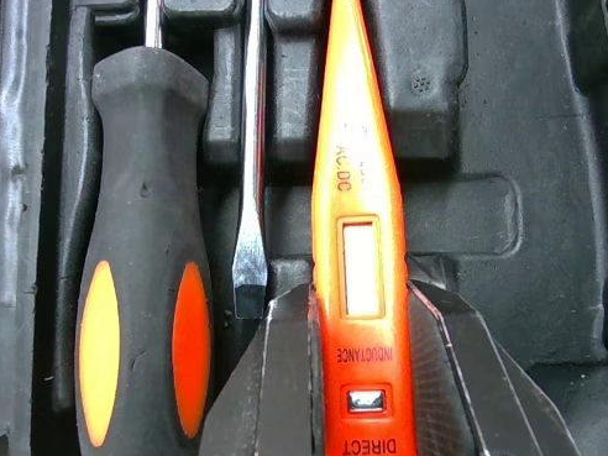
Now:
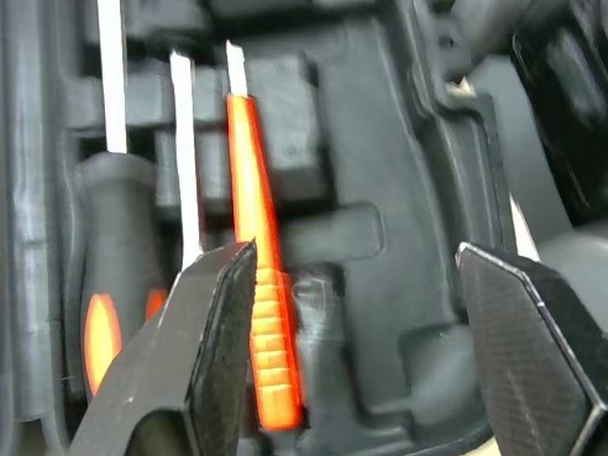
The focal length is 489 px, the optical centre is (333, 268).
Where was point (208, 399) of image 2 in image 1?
on the gripper
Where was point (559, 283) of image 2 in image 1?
on the gripper
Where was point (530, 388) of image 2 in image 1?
on the gripper
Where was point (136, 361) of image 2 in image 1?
on the gripper
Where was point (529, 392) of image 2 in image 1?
on the gripper
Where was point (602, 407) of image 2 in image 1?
on the gripper
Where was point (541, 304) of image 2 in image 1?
on the gripper
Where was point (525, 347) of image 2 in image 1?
on the gripper
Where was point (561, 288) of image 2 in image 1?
on the gripper
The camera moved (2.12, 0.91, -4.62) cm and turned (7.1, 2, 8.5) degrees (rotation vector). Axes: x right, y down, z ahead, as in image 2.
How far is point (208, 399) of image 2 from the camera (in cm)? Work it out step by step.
Same point in image 1: it moves with the camera, so can't triangulate
Depth ≈ 6.5 cm
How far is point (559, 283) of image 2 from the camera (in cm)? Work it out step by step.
Same point in image 1: it moves with the camera, so can't triangulate
Depth ≈ 7.3 cm
